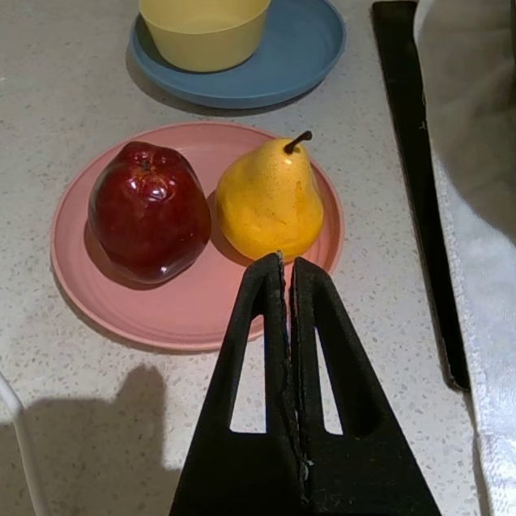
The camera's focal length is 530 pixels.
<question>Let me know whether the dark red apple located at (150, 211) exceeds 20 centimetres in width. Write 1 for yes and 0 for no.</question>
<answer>0</answer>
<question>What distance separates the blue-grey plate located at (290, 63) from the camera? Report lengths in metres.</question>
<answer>0.472 metres.</answer>
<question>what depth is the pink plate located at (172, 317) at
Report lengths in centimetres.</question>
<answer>32.4 centimetres.</answer>
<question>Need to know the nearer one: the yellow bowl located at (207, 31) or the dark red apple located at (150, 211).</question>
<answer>The dark red apple.</answer>
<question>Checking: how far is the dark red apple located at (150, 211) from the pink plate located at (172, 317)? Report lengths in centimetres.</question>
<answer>7.1 centimetres.</answer>
